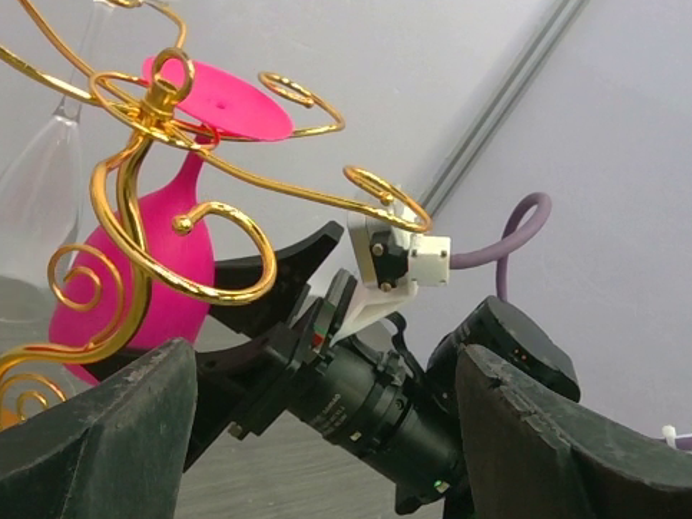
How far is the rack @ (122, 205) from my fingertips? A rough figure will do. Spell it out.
Sixteen centimetres
